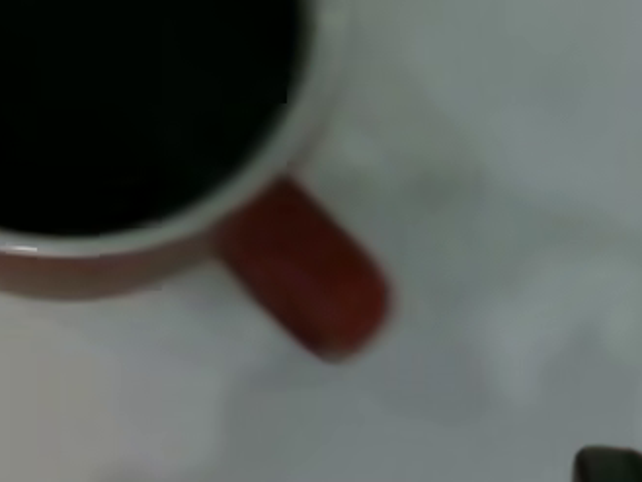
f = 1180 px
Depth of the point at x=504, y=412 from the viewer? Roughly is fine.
The camera is 308 millimetres from the point at x=504, y=412.

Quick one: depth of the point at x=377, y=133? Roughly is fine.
It's about 303 millimetres away.

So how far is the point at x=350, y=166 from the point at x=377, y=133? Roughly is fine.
Looks like 11 millimetres.

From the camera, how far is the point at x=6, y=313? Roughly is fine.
Depth: 283 millimetres.

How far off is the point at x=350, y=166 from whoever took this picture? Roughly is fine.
Close to 301 millimetres.

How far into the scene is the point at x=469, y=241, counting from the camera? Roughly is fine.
Depth: 307 millimetres.

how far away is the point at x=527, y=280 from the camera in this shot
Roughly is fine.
That's 310 millimetres.

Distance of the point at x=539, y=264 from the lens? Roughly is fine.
About 311 millimetres from the camera.

